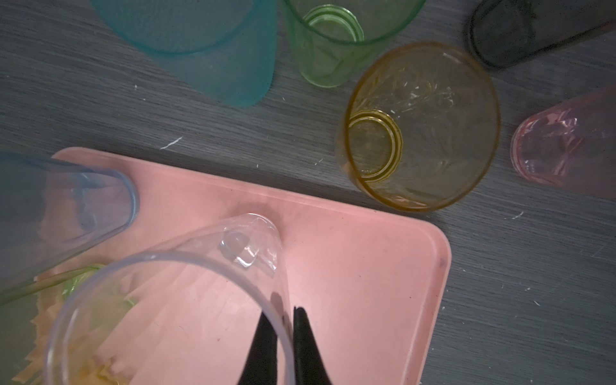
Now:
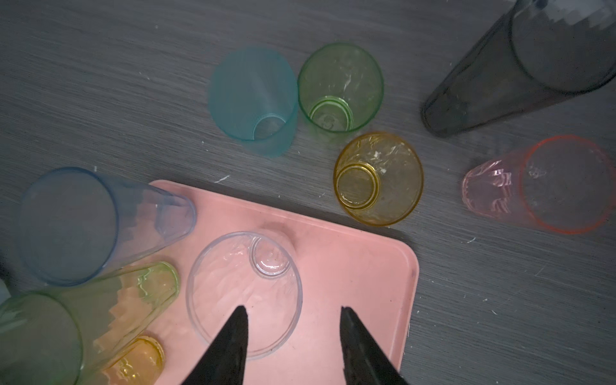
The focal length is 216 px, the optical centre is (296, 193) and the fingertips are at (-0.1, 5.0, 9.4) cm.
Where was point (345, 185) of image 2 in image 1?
[351, 146]
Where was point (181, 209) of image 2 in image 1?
[109, 192]
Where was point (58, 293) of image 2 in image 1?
out of view
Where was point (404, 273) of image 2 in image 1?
[430, 263]
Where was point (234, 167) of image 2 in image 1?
[187, 125]
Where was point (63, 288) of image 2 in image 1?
out of view
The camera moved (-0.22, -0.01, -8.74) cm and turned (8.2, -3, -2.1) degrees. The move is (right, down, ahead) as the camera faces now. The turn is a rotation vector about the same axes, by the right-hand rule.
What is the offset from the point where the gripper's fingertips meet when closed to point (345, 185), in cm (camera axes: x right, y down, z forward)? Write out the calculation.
Match in image 1: (351, 146)
Lens distortion: small
Corrected for the turn = (351, 146) rotated by (-8.2, 3, 2.1) degrees = (363, 179)
Disparity in x = 363 - 345 = 18 px
Pixels from centre = 363 - 296 = 67 px
Depth = (focal length · move right - pixels from centre · move ahead) / disparity = (216 · (-0.22) - 67 · (-8.74)) / 18 = (-47.52 - (-585.58)) / 18 = 538.06 / 18 = 29.9 cm
Right of the camera = (x - centre x) · depth / focal length = (345 - 296) · 29.9 / 216 = 6.8 cm
Down from the camera = (y - centre y) · depth / focal length = (185 - 193) · 29.9 / 216 = -1.1 cm
From the fingertips = (right, down, depth) - fingertips = (6.8, -1.1, 29.9) - (-0.1, 5.0, 9.4) = (6.9, -6.1, 20.5) cm
Between the fingers? no
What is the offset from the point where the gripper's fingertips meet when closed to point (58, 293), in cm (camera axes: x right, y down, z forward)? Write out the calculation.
Match in image 1: out of view, so can't triangulate
Depth by eye ≈ 16.2 cm
Right of the camera ≈ -17.9 cm
Down from the camera ≈ 7.0 cm
From the fingertips = (right, down, depth) - fingertips = (-17.9, 7.0, 16.2) - (-0.1, 5.0, 9.4) = (-17.8, 2.0, 6.8) cm
Between the fingers? no
